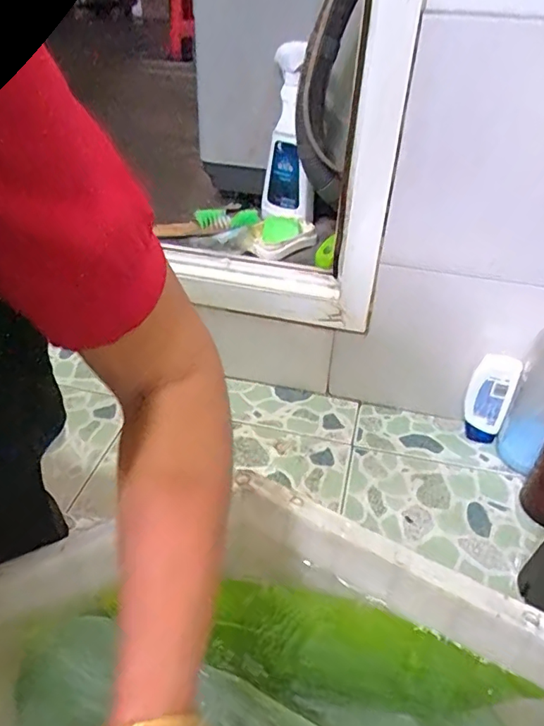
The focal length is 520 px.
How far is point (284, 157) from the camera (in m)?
0.770
